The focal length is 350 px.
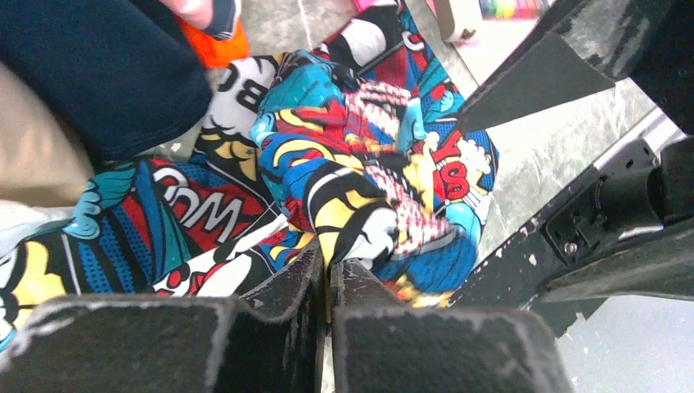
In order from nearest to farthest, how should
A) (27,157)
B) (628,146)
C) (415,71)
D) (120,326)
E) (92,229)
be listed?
(120,326) < (27,157) < (92,229) < (415,71) < (628,146)

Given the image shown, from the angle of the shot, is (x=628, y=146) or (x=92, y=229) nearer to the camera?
(x=92, y=229)

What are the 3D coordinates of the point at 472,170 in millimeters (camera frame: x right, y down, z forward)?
(131, -29, 364)

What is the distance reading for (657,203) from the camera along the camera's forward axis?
0.340 meters

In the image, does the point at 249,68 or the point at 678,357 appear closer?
the point at 249,68

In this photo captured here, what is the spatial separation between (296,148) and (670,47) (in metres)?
0.149

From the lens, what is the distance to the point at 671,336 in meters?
0.404

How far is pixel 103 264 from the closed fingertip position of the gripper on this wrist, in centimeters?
16.6

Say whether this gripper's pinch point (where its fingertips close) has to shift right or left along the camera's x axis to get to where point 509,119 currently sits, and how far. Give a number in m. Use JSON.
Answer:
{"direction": "right", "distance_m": 0.077}

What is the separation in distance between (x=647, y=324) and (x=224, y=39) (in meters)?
0.533

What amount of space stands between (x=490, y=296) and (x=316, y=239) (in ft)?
0.956

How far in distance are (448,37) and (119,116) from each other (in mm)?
325

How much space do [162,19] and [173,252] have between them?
0.539 feet

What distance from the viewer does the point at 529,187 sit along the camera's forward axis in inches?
15.42

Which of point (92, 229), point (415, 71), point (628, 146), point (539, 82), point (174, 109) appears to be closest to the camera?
point (539, 82)

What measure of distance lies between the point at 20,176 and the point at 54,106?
0.046 meters

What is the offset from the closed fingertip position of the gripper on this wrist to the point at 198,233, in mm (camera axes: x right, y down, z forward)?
(-109, 10, 125)

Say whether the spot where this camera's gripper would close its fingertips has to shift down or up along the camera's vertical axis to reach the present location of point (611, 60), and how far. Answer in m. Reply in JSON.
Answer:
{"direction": "up", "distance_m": 0.072}

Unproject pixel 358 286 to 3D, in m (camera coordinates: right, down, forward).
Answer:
(0.003, 0.022, 0.089)

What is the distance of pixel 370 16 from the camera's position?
333mm

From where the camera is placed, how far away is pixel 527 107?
14.9 cm

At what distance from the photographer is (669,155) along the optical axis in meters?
0.320

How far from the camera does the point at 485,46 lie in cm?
40.7

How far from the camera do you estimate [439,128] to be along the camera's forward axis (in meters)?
0.365

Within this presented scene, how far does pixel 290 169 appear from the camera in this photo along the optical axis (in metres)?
0.143

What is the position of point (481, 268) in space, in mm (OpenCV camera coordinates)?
(139, 71, 360)

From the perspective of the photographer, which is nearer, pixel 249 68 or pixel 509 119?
pixel 509 119
